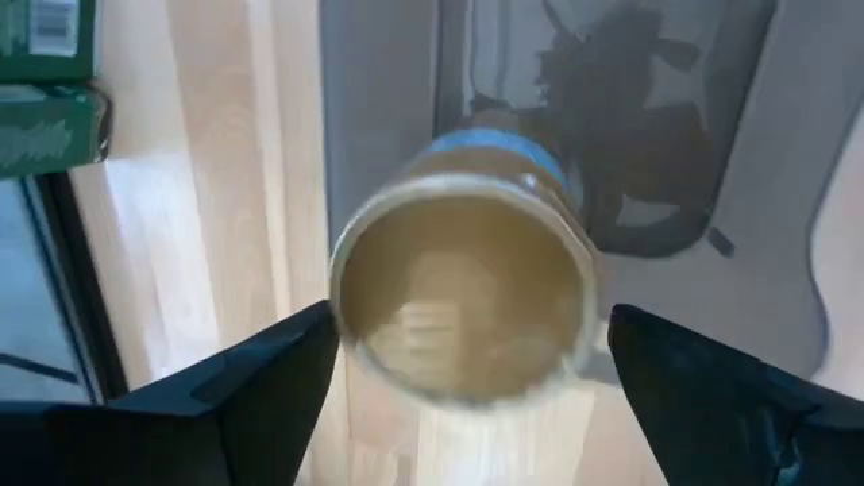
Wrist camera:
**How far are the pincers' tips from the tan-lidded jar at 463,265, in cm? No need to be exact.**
~2 centimetres

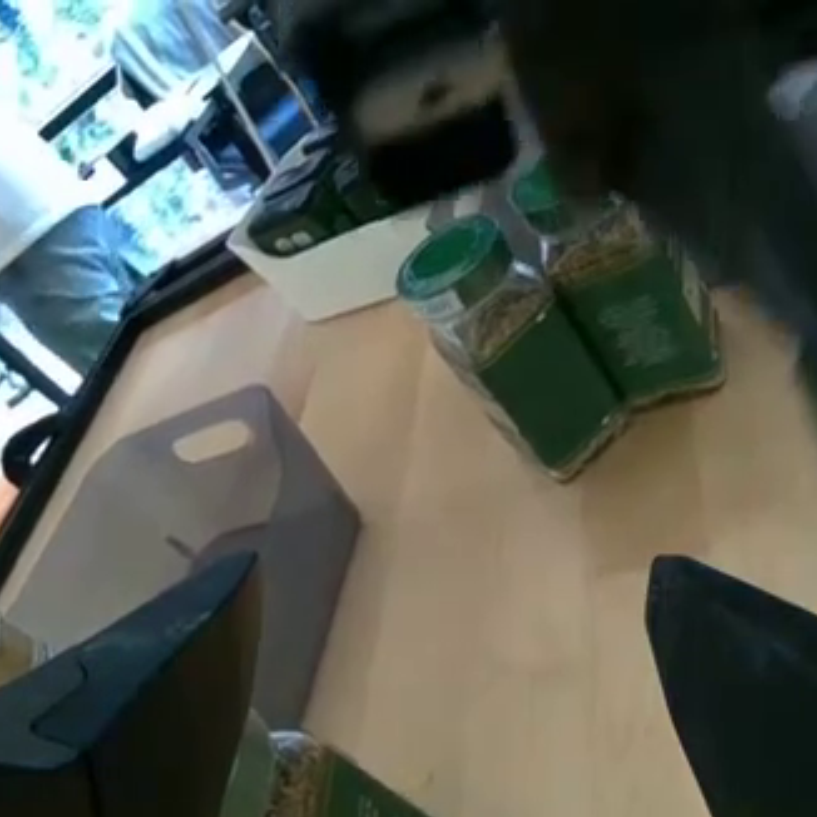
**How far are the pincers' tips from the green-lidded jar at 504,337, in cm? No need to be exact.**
~20 centimetres

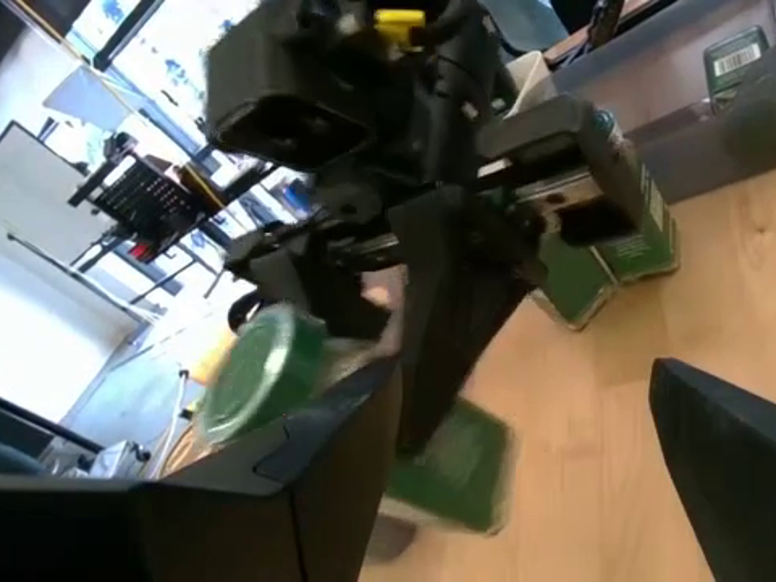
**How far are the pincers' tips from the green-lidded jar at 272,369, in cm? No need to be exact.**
~7 centimetres

